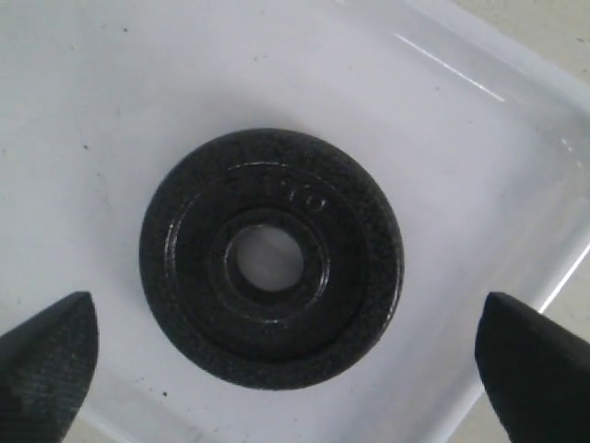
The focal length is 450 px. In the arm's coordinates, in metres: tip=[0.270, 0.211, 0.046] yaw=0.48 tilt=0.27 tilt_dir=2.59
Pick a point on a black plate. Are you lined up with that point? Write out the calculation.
Black plate: pixel (269, 259)
Spot straight below the gripper: (305, 280)
Offset right in the image ≈ -0.015 m
Offset up in the image ≈ 0.003 m
Image right, in the arm's axes = (cos(yaw), sin(yaw)) = (cos(0.48), sin(0.48)) = (0.887, 0.462)
Image up, in the arm's axes = (-sin(yaw), cos(yaw)) = (-0.462, 0.887)
Move = offset right × image right + offset up × image up = -0.015 × (0.887, 0.462) + 0.003 × (-0.462, 0.887) = (-0.015, -0.004) m
Target = tip + move = (0.270, 0.211) + (-0.015, -0.004) = (0.255, 0.207) m
Length of the move = √((-0.015)² + (-0.004)²) = 0.016 m
Lined up (within 0.02 m)? 0.016 < 0.02, so yes
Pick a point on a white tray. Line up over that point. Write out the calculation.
White tray: pixel (112, 102)
Spot straight below the gripper: (305, 280)
Offset right in the image ≈ -0.078 m
Offset up in the image ≈ 0.060 m
Image right, in the arm's axes = (cos(yaw), sin(yaw)) = (cos(0.48), sin(0.48)) = (0.887, 0.462)
Image up, in the arm's axes = (-sin(yaw), cos(yaw)) = (-0.462, 0.887)
Move = offset right × image right + offset up × image up = -0.078 × (0.887, 0.462) + 0.060 × (-0.462, 0.887) = (-0.097, 0.017) m
Target = tip + move = (0.270, 0.211) + (-0.097, 0.017) = (0.173, 0.228) m
Length of the move = √((-0.097)² + 0.017²) = 0.098 m
Already lined up (within 0.02 m)? 0.098 ≥ 0.02, so no
